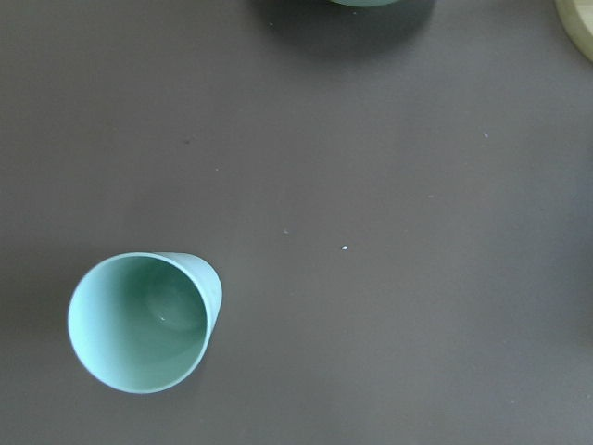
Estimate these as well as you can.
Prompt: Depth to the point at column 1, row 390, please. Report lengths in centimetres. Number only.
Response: 32.0

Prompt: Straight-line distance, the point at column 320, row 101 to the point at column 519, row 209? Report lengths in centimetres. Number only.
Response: 16.0

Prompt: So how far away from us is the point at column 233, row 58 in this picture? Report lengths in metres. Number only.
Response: 0.305

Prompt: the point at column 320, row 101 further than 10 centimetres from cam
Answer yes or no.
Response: yes

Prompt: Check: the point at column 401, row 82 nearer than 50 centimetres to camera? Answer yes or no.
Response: yes

